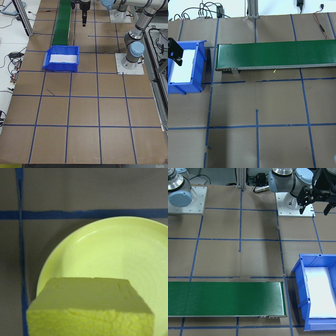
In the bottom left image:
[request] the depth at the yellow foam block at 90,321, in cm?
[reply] 10.0 centimetres
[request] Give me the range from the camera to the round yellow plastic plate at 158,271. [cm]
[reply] 25.5 centimetres
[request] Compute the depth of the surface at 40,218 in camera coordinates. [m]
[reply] 0.243 metres
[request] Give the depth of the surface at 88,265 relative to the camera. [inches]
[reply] 10.0 inches
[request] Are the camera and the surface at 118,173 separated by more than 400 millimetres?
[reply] no
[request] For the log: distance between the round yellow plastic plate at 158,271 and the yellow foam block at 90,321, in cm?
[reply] 17.9 centimetres
